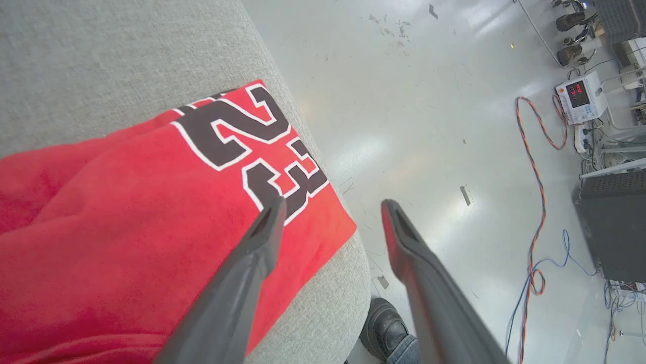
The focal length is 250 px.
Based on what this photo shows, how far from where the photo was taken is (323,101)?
65.1 centimetres

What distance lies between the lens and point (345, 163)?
2.122 ft
